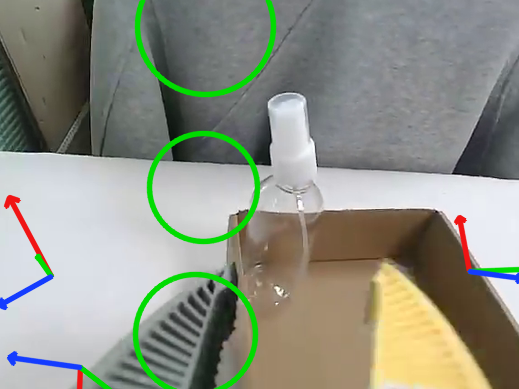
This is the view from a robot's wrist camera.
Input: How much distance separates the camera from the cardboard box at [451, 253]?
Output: 27.8 centimetres.
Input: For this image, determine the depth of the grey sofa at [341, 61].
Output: 34.8 centimetres.
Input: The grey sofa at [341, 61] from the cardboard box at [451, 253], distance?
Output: 17.8 centimetres.
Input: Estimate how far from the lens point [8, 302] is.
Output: 26.5 centimetres.
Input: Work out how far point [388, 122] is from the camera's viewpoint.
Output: 38.2 centimetres.
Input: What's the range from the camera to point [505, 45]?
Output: 35.6 centimetres.
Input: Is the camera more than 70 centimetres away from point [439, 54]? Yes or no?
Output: No.
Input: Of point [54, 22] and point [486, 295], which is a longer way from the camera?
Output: Point [54, 22].
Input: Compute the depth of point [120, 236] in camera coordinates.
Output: 31.3 centimetres.
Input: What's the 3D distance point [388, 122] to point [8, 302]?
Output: 33.2 centimetres.
